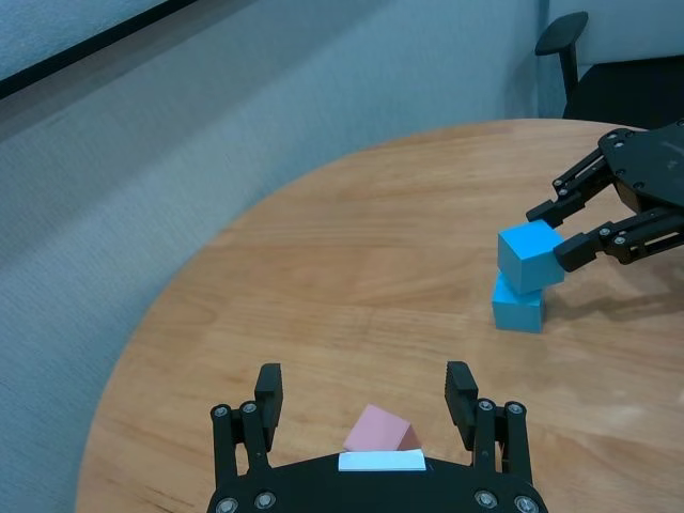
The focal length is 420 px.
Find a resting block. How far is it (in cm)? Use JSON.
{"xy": [518, 312], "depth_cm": 27.9}
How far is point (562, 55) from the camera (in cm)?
110.2
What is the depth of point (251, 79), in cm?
55.0
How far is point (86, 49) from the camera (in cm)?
39.0
